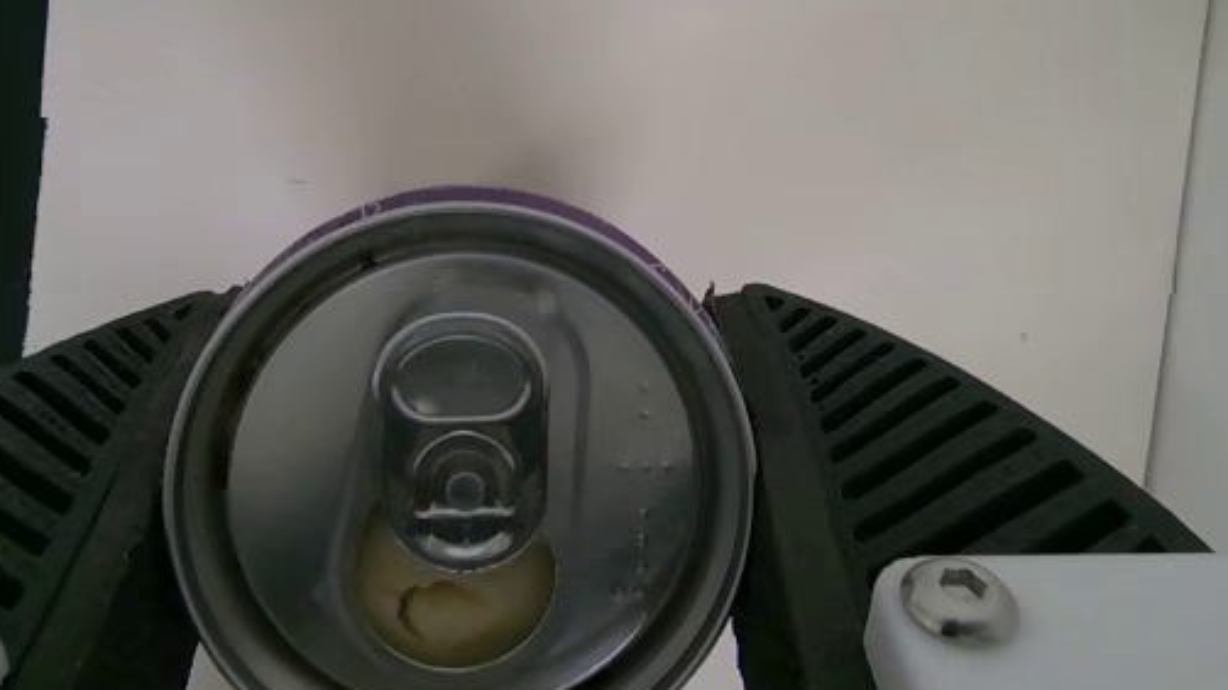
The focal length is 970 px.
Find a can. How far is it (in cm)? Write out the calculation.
Location: (461, 468)
Opposite edges: (167, 486), (749, 486)
Span in the image = 749 - 167 = 582 px
Real span ≈ 5.2 cm
Distance = focal length · real span / span in the image = 970 · 5.2 / 582 = 8.7 cm
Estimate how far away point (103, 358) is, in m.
0.100
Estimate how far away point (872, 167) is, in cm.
25.3
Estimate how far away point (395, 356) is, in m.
0.087
